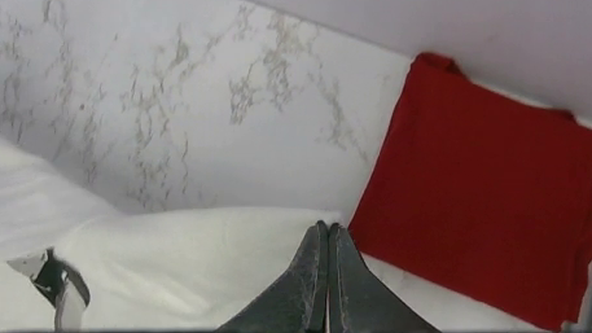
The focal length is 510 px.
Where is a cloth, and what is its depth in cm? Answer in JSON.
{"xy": [489, 189], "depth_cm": 49.2}
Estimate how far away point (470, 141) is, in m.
0.50
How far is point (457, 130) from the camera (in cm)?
50.5
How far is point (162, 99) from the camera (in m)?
0.52
